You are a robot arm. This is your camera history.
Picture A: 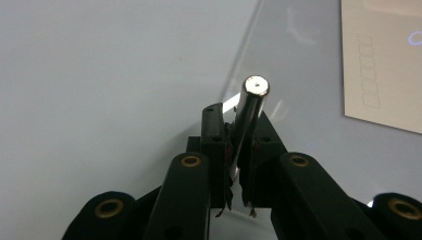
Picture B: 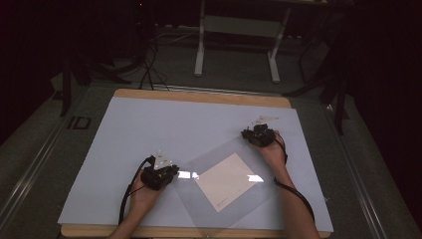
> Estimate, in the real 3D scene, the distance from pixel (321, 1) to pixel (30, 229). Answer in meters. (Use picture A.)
Approximately 0.233 m.
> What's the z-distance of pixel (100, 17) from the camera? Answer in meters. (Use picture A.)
Somewhere near 0.168 m.
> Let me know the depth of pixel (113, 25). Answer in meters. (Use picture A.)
Approximately 0.164 m.
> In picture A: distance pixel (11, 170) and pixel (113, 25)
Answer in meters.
That's roughly 0.108 m.
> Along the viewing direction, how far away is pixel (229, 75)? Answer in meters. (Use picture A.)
Around 0.145 m.
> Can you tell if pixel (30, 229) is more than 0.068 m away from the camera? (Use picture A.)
yes
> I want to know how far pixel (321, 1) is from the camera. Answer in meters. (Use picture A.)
Close to 0.186 m.
